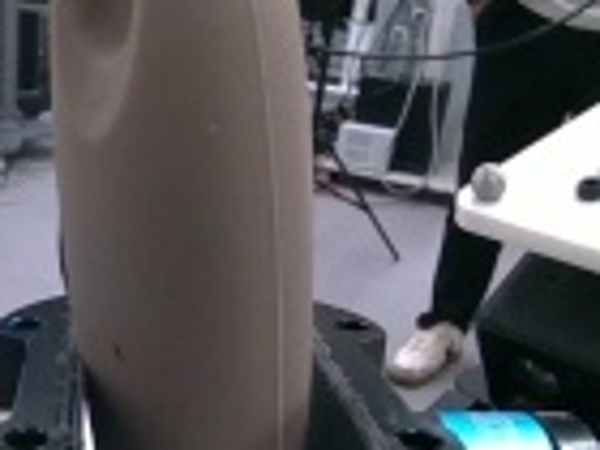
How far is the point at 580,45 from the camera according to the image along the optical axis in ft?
6.475

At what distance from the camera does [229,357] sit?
0.279 ft

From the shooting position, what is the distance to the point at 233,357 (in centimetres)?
8.5

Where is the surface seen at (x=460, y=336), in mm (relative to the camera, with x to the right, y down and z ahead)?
(378, 279, 2405)

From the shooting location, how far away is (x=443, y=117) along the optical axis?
373.2cm

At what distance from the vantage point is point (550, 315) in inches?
6.29

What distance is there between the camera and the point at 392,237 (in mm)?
3213

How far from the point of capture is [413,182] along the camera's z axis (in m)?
3.680

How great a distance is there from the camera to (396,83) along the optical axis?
372.3cm

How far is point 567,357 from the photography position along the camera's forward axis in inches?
6.16
